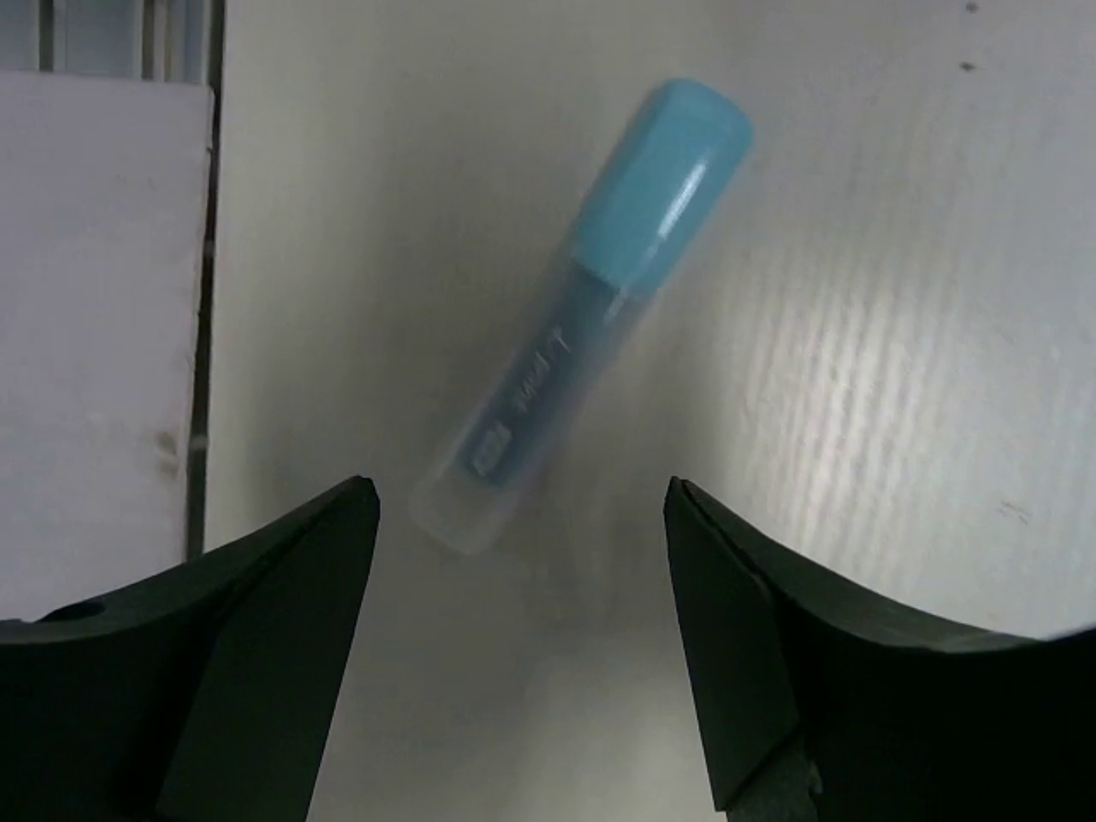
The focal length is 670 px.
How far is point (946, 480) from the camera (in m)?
0.152
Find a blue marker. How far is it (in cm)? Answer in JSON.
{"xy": [682, 146], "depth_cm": 14.1}
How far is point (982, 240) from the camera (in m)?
0.144
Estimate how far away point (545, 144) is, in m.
0.155
